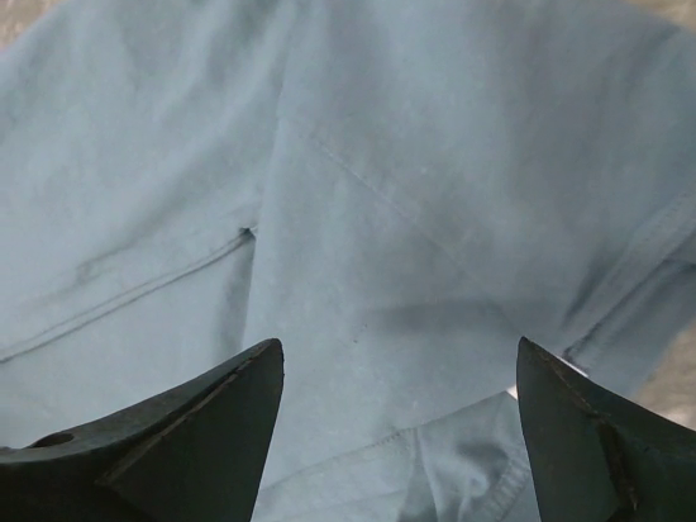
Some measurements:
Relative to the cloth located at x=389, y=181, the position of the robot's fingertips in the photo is lower.
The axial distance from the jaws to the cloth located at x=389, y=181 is 0.080 metres.
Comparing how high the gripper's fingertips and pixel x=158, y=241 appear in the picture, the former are lower.
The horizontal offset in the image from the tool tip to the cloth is 0.006 metres left.
